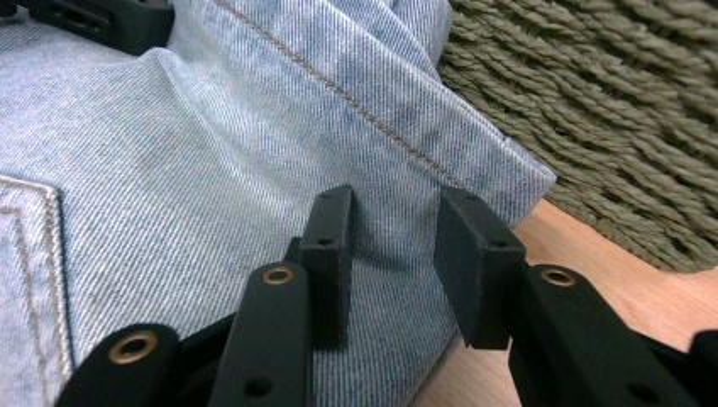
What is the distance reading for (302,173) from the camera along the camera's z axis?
10.5 cm

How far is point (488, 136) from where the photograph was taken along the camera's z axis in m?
0.089

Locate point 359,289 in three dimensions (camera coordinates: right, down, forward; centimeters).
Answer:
(0.0, 2.2, 9.5)

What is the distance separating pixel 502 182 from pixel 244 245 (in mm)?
66

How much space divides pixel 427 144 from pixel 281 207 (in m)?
0.042

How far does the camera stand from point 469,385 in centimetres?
11.7

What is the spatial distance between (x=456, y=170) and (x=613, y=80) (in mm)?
53

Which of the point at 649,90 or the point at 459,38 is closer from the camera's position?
the point at 649,90

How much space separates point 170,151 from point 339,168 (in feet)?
0.150

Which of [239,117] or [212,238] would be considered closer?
[212,238]

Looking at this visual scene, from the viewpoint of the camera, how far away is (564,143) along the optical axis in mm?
123

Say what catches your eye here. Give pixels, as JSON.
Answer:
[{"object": "back pocket", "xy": [26, 272]}]

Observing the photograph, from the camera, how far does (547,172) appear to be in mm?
94

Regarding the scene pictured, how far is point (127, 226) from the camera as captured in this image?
0.277ft

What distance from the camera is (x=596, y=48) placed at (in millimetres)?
101

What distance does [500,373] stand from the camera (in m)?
0.118

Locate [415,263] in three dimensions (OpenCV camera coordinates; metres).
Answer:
(0.016, 0.017, 0.101)

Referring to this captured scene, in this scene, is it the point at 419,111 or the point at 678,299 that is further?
the point at 678,299
